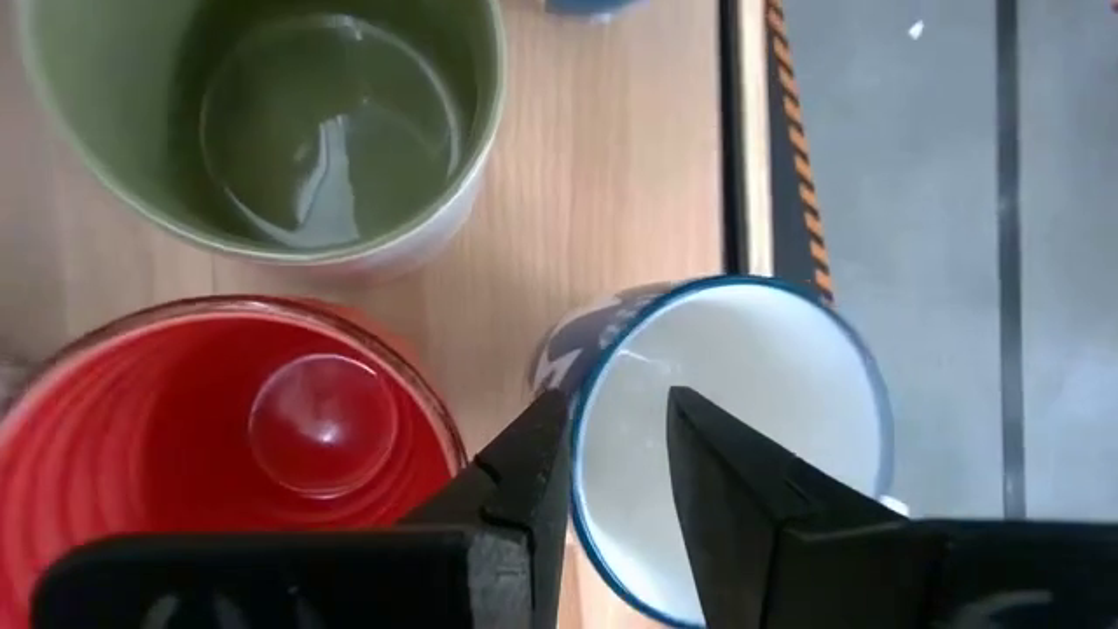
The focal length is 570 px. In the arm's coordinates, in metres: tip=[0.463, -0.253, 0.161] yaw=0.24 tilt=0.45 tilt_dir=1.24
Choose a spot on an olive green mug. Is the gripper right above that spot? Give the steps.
Olive green mug: at (282, 121)
Where the gripper would land: (510, 364)
Offset right in the picture ≈ -0.089 m
Offset up in the picture ≈ 0.091 m
Picture right, in the arm's axes = (cos(yaw), sin(yaw)) = (cos(0.24), sin(0.24)) = (0.971, 0.238)
Picture up, in the arm's axes = (-sin(yaw), cos(yaw)) = (-0.238, 0.971)
Move = offset right × picture right + offset up × picture up = -0.089 × (0.971, 0.238) + 0.091 × (-0.238, 0.971) = (-0.108, 0.067) m
New position = tip + move = (0.463, -0.253) + (-0.108, 0.067) = (0.355, -0.186) m
Distance to move = √((-0.108)² + 0.067²) = 0.127 m
Lined up (within 0.02 m)? 0.127 ≥ 0.02, so no
